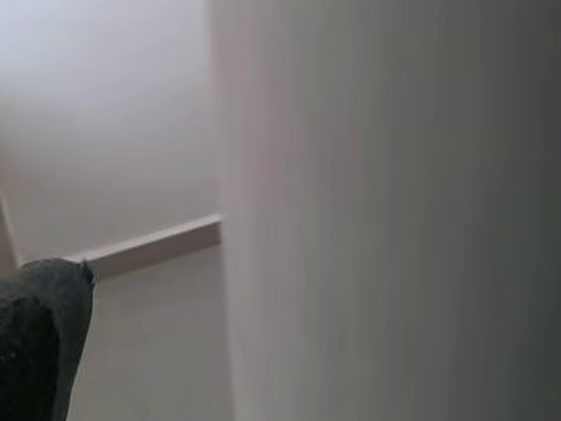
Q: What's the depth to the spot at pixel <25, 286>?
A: Approximately 79 millimetres.
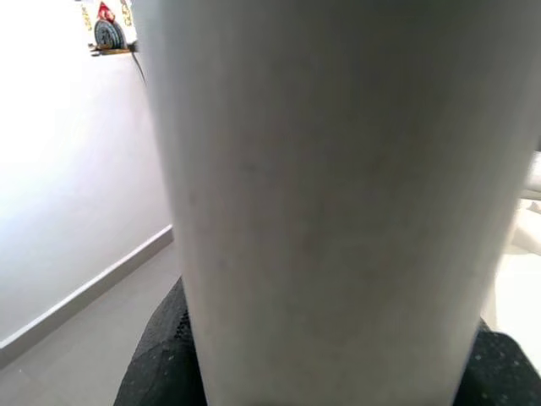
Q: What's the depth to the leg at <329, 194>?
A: Approximately 53 millimetres.
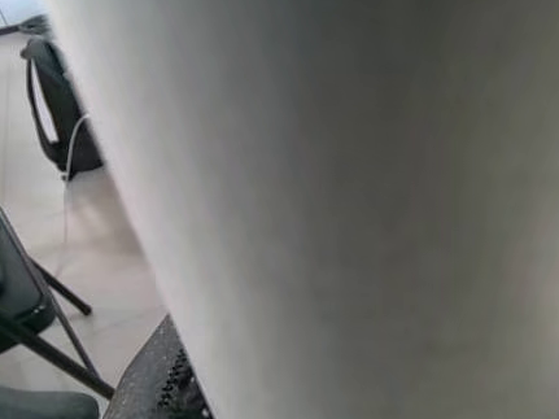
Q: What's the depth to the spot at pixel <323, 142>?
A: Approximately 44 millimetres.
